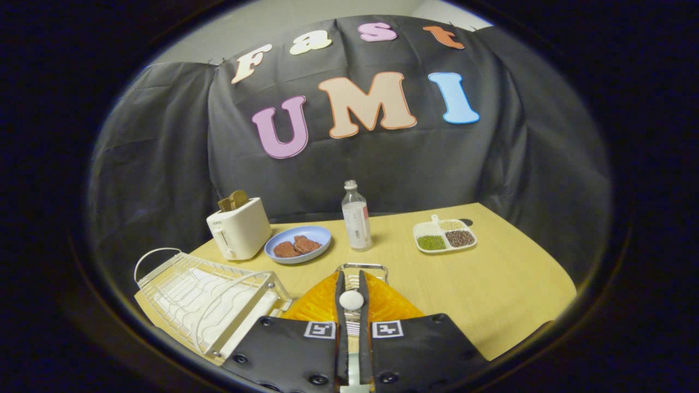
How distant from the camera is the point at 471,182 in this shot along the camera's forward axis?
0.610 m

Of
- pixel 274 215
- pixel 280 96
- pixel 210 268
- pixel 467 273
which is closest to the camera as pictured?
pixel 467 273

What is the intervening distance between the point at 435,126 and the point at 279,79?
76.9 centimetres

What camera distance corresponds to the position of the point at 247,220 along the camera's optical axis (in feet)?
1.545

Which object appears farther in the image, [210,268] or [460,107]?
[460,107]

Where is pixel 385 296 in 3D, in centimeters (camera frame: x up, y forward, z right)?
(-6.8, 9.9, 2.1)

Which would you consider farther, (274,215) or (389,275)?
(274,215)

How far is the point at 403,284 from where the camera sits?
11.62 inches

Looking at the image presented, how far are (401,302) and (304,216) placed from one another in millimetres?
775

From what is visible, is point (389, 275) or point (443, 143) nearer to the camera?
point (389, 275)

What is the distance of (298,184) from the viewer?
767mm

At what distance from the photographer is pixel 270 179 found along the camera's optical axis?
2.565 ft

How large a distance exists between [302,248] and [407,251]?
0.893 ft

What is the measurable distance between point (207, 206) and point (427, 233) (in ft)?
3.586

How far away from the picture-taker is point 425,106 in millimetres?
573

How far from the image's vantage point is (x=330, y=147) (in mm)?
692

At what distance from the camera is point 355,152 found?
683mm

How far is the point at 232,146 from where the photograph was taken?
2.472ft

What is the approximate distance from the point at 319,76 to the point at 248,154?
0.552 m

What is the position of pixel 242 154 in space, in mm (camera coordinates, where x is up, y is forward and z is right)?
(288, 759, -559)

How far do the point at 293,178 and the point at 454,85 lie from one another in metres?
0.878

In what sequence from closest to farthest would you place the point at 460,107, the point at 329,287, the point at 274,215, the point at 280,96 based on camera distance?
the point at 329,287
the point at 460,107
the point at 280,96
the point at 274,215

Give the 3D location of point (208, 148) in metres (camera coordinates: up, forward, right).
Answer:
(0.387, 0.776, -0.875)
